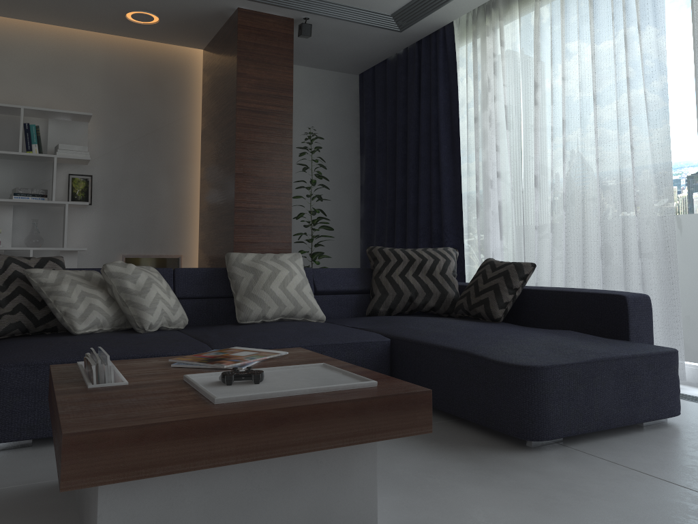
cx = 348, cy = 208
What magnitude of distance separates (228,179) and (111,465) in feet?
11.7

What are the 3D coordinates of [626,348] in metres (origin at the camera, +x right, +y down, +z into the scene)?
(1.10, 0.56, 2.38)

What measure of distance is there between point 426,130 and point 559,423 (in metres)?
3.34

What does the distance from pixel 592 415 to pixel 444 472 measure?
66 cm

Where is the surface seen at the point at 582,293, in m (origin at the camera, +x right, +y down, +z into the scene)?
(1.13, 0.41, 2.90)

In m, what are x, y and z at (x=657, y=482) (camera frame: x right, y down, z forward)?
(0.91, 0.81, 1.77)

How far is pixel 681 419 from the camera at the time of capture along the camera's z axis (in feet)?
8.10

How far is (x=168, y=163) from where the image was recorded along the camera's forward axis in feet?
17.6

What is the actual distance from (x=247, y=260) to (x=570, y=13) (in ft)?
8.45

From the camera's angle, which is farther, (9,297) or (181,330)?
(181,330)

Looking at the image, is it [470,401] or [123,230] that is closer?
[470,401]

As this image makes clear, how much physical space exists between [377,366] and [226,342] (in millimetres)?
688

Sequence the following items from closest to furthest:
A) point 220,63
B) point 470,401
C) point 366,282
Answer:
point 470,401 → point 366,282 → point 220,63

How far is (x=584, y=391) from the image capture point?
2.15m

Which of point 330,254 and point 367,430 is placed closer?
point 367,430

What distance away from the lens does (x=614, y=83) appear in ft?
11.8

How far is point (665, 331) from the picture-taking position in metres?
3.21

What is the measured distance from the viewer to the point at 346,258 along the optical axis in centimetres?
598

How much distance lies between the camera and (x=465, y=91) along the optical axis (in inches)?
190

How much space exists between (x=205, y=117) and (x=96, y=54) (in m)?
1.05

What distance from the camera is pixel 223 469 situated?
1292 mm

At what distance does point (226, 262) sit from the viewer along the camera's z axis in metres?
3.33

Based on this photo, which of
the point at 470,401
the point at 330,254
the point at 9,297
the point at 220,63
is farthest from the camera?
the point at 330,254
